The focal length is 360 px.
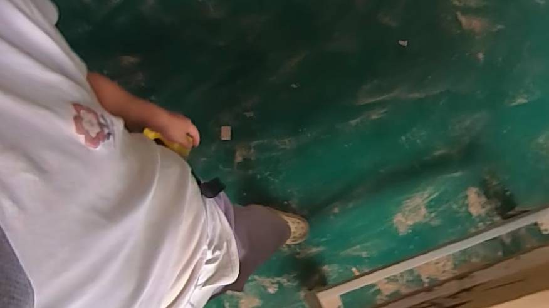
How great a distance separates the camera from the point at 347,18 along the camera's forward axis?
162.9 centimetres

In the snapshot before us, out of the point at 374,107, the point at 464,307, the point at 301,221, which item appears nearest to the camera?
the point at 464,307

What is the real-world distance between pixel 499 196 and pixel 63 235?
1677 millimetres

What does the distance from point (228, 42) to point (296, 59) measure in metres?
0.319

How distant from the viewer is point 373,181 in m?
1.529

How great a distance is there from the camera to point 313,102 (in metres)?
1.591

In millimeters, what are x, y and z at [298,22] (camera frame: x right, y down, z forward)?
(108, -602, 1638)

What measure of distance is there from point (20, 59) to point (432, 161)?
61.54 inches

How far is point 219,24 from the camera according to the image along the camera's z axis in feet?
5.338

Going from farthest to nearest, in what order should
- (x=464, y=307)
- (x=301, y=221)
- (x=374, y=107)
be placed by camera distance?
(x=374, y=107)
(x=301, y=221)
(x=464, y=307)

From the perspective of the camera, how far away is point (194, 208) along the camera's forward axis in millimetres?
532

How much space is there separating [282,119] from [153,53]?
0.658 metres

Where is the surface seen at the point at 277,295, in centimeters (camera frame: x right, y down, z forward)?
(1.1, 57.9, 145.7)

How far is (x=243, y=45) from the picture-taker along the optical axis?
163.3 centimetres

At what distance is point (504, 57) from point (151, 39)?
5.283 feet

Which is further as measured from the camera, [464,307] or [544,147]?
[544,147]

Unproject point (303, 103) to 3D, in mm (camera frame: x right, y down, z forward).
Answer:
(130, -225, 1596)

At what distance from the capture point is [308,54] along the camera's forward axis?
1.619 meters

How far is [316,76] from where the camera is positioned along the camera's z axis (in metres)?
1.612

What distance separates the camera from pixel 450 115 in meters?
1.592

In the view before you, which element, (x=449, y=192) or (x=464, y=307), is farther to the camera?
(x=449, y=192)

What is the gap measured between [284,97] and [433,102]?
0.664 meters
